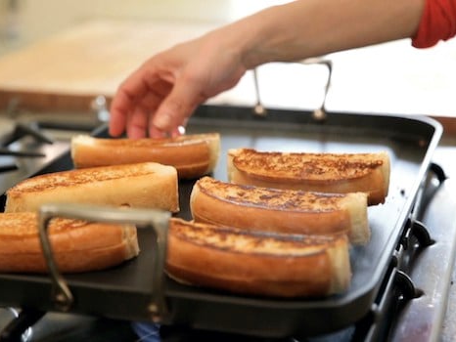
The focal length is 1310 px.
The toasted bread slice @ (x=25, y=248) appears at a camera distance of 98 cm.
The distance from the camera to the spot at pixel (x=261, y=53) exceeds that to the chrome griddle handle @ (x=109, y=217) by 39 cm.
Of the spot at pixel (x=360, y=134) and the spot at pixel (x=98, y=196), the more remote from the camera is the spot at pixel (x=360, y=134).
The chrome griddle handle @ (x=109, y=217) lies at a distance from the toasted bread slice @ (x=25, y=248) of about 13 cm.
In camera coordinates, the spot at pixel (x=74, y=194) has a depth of 112 cm.
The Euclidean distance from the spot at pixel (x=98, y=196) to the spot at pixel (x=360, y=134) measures 37 cm.
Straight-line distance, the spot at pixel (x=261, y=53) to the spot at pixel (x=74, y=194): 26 cm.
